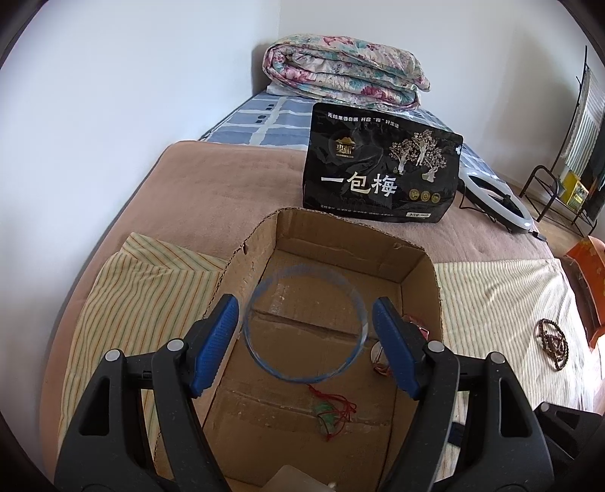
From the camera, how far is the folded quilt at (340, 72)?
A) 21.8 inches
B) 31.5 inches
B
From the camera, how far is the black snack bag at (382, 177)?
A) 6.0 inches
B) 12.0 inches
B
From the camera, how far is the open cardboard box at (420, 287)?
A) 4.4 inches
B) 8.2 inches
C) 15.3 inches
B
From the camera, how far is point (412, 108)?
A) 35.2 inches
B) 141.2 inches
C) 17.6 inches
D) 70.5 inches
A
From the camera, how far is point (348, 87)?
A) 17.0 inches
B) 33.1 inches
B
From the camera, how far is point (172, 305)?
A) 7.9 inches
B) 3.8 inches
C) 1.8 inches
A
